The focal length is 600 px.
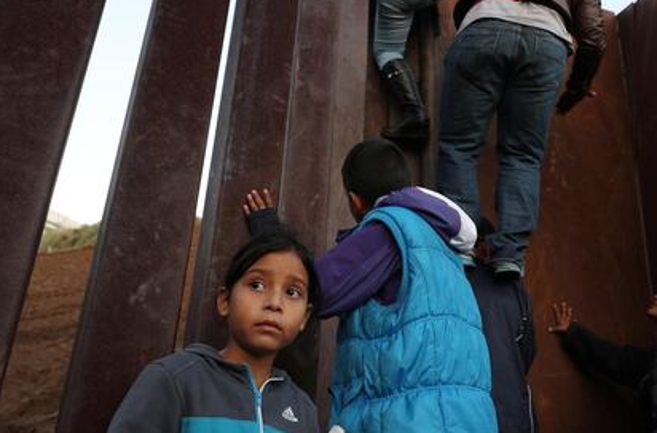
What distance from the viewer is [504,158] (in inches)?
104

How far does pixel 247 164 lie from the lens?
6.85 ft

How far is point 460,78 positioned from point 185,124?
1.41 metres

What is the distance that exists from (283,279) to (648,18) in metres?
3.05

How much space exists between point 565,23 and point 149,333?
2297 mm

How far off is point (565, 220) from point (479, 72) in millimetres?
1082

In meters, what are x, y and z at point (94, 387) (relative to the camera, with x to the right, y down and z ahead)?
(-0.54, 0.39, 1.48)

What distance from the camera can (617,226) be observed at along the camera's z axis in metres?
3.32

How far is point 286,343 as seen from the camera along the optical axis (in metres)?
1.67

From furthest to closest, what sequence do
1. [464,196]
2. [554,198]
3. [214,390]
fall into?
[554,198], [464,196], [214,390]

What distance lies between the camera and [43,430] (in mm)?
3920

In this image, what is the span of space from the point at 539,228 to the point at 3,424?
3.48m

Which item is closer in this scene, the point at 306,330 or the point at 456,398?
the point at 456,398

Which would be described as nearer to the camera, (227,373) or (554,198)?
(227,373)

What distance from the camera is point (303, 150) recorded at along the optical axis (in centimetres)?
240

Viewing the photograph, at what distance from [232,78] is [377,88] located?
3.57 ft

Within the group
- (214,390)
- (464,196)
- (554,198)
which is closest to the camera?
(214,390)

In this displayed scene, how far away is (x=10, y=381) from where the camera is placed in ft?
16.6

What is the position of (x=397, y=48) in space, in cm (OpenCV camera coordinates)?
(36, -86, 300)

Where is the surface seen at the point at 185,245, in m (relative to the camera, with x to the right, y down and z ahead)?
(-0.39, 0.07, 1.68)

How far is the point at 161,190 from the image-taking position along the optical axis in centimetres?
165

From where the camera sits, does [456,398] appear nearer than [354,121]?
Yes

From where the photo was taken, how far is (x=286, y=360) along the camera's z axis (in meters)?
2.05
